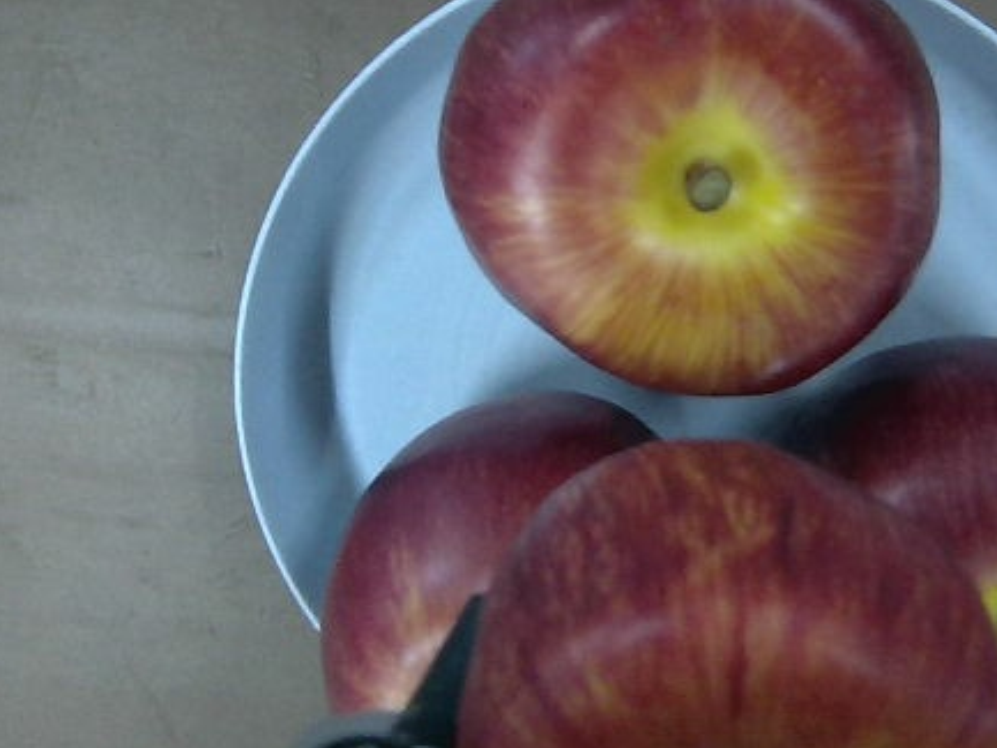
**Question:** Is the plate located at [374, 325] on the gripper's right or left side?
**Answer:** left

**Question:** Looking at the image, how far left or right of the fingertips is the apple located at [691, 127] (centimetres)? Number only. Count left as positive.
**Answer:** 0.2

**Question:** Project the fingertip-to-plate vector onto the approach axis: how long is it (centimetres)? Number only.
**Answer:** 6.9

